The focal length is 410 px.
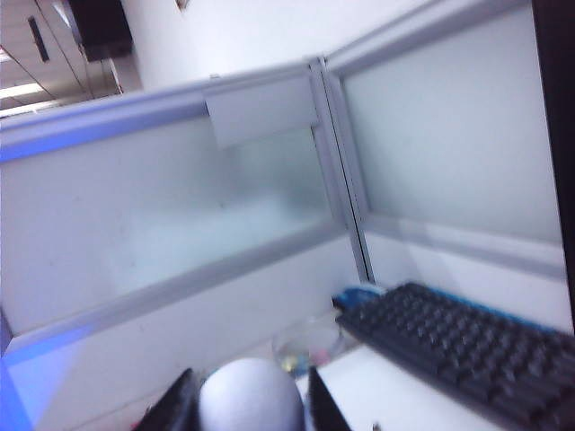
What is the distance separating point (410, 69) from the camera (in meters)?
0.535

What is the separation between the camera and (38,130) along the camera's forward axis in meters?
0.541

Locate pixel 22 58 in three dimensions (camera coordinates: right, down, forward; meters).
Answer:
(-2.565, -1.473, 3.872)

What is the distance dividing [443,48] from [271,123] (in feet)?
0.942

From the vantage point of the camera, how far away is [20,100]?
4027 millimetres

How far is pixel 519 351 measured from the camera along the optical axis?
40.2 centimetres

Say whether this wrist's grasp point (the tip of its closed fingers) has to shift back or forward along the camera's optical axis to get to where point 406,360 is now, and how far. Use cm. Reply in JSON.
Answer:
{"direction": "forward", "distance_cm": 34.8}

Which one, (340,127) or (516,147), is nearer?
(516,147)

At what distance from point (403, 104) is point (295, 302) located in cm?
37.4

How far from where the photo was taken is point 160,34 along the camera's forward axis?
2.108 meters

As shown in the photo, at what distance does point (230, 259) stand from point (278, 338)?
0.152 metres

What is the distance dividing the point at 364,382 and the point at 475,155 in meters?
0.291

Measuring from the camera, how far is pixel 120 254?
614 mm

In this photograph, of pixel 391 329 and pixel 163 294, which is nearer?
pixel 391 329

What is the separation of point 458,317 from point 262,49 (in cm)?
80.2

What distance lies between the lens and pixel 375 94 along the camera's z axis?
615mm

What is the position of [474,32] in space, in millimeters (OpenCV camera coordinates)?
(192, -192, 434)

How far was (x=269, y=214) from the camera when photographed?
70.7 centimetres

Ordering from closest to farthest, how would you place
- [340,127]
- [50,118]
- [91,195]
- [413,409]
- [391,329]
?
[413,409]
[391,329]
[50,118]
[91,195]
[340,127]

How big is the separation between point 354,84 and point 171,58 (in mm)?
1663

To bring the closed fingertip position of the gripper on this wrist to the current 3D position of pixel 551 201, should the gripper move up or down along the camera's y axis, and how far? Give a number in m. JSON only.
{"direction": "up", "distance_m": 0.050}

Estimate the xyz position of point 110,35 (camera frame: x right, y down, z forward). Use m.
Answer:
(-1.320, -1.298, 2.983)

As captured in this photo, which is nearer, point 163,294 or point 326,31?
point 163,294

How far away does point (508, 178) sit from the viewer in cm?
45.3

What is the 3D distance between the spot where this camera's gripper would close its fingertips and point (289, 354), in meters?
0.502

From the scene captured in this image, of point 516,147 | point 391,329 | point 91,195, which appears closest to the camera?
point 516,147

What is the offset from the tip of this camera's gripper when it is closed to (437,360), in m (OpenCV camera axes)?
(0.157, 0.113, 0.325)
